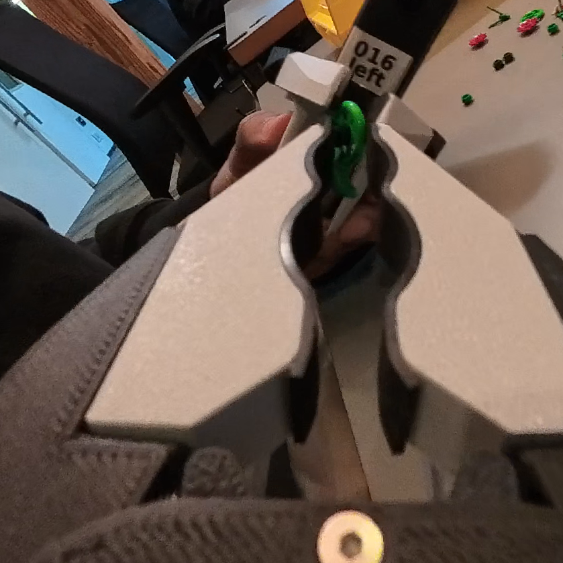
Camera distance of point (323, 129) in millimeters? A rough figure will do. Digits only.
119
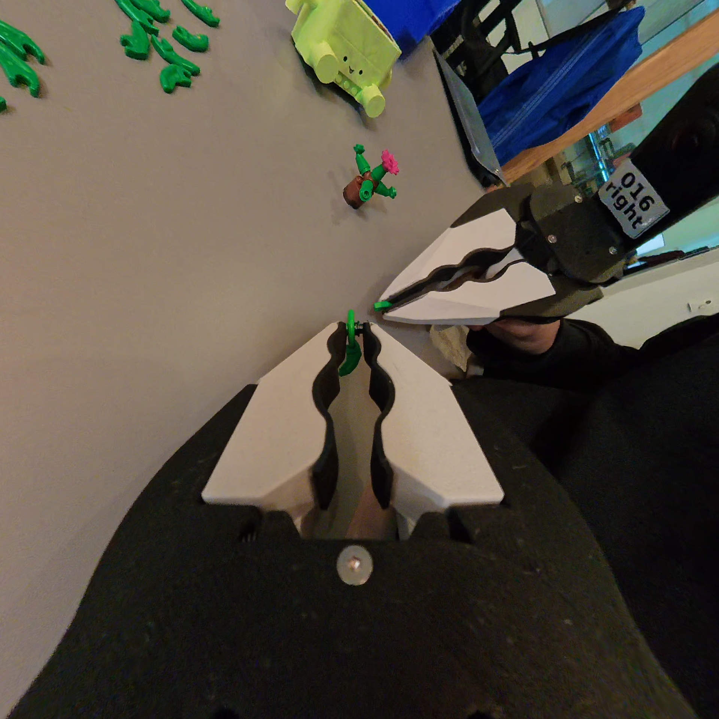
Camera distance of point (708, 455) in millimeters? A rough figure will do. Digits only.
175
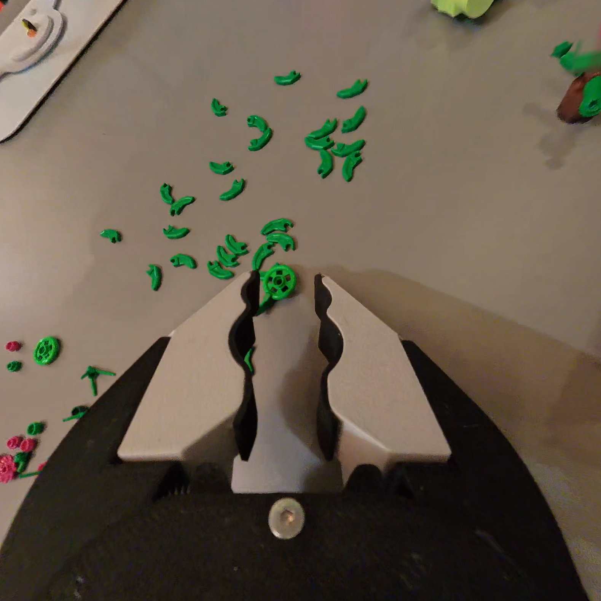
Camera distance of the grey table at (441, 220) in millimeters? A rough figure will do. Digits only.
157
